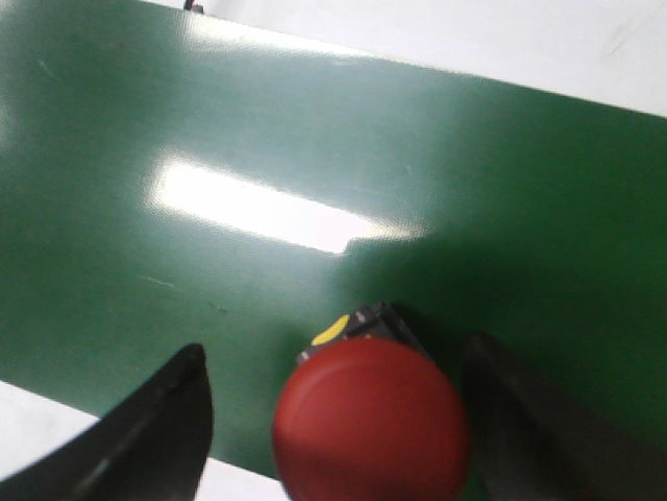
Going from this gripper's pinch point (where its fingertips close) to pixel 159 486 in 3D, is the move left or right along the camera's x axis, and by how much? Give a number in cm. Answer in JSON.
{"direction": "left", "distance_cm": 3.0}

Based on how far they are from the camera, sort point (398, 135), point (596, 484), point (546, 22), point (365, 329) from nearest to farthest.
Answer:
1. point (596, 484)
2. point (365, 329)
3. point (398, 135)
4. point (546, 22)

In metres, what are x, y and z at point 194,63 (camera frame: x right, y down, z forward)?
(-0.049, -0.063, 0.187)

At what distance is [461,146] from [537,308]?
2.29 inches

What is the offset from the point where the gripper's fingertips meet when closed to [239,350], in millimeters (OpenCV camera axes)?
(-35, 7, 63)

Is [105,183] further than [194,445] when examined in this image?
Yes

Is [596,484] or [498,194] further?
[498,194]

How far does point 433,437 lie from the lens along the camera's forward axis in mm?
97

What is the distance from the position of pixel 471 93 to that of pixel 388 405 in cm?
11.5

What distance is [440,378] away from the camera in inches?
4.21

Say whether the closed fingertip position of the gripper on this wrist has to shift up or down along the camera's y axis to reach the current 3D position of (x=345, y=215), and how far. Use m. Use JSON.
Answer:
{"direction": "up", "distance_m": 0.040}

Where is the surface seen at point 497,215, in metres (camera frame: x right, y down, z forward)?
(0.055, -0.007, 0.170)

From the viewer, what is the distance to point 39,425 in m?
0.263

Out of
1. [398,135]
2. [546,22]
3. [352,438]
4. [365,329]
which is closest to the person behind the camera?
[352,438]

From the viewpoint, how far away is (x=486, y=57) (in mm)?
243

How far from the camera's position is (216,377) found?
0.180 m

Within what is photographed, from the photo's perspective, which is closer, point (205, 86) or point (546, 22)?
point (205, 86)

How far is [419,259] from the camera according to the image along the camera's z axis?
17.2cm

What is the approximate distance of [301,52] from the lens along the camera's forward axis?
18.1cm

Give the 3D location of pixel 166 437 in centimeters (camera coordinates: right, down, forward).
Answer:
(-2.7, 3.3, 8.6)

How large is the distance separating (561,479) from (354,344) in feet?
0.159

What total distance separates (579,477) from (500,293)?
0.107 metres

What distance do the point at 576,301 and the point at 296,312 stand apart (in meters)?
0.091

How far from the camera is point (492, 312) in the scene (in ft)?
0.552

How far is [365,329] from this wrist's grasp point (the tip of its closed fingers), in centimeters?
3.7

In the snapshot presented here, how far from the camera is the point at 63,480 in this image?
0.066 meters
